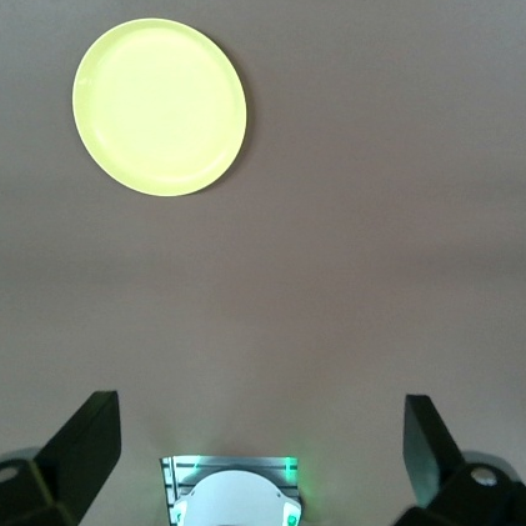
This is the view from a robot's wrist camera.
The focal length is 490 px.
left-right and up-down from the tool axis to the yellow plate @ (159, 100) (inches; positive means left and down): (+5, -6)
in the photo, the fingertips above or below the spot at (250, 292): below
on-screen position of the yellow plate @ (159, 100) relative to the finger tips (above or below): above
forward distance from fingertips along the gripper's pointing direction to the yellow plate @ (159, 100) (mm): 383
